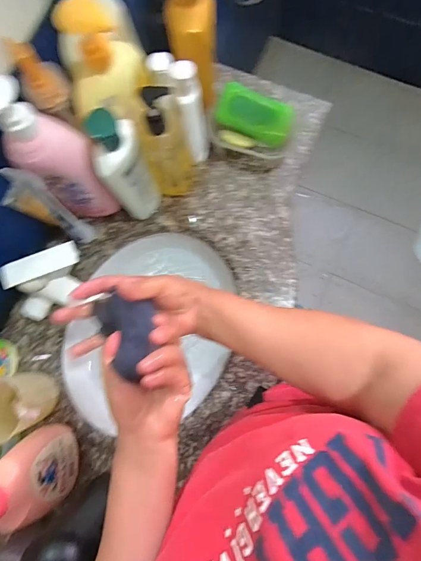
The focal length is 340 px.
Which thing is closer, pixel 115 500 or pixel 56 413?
pixel 115 500

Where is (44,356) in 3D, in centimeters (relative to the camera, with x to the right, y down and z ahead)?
(-27.5, 12.7, 55.8)

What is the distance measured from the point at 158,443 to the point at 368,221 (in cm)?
124.3

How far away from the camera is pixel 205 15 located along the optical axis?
1.442 ft

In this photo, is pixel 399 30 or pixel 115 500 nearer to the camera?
pixel 115 500

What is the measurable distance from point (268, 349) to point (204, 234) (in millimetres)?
286

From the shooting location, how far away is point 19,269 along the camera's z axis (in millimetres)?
484

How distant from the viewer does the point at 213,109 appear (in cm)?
55.1

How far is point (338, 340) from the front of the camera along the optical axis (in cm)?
31.3

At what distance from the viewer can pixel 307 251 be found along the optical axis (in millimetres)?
1463

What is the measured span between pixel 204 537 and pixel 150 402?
0.128m

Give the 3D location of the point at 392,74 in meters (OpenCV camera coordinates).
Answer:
(0.748, -0.845, 1.379)

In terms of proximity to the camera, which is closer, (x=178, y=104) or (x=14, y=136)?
(x=14, y=136)

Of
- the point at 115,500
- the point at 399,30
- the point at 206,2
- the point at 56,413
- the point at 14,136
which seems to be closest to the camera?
the point at 115,500

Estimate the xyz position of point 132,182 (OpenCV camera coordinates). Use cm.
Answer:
(-10.7, -13.5, 46.4)

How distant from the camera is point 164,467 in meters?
0.337

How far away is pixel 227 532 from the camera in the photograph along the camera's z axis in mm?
247

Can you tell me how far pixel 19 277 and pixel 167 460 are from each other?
0.330 meters

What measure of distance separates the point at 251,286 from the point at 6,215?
0.393 meters

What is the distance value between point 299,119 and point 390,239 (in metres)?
0.844

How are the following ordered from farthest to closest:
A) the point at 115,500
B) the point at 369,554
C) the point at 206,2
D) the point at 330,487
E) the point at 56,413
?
1. the point at 56,413
2. the point at 206,2
3. the point at 115,500
4. the point at 330,487
5. the point at 369,554

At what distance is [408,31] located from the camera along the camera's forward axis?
4.140ft

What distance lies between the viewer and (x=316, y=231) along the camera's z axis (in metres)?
1.432
